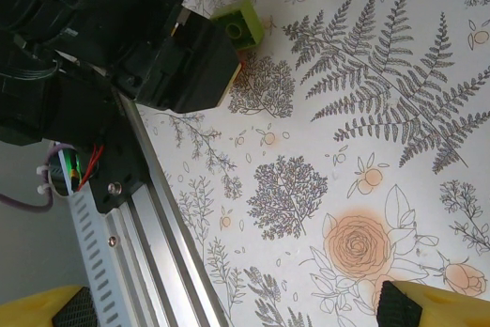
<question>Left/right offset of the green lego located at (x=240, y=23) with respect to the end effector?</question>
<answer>0.007 m to the right</answer>
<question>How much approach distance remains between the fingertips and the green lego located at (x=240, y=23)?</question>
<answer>approx. 0.226 m</answer>
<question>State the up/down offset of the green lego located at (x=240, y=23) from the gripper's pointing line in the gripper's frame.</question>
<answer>0.049 m up</answer>
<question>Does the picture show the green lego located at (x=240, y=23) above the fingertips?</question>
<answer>yes</answer>
